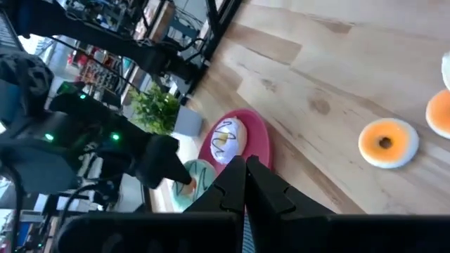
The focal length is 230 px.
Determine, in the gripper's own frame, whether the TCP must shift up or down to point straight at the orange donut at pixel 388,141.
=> Down.
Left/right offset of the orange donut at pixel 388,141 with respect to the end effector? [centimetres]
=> Right by 15.0 cm.
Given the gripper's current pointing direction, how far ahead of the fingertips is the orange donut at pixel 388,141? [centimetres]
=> Approximately 11.0 cm.
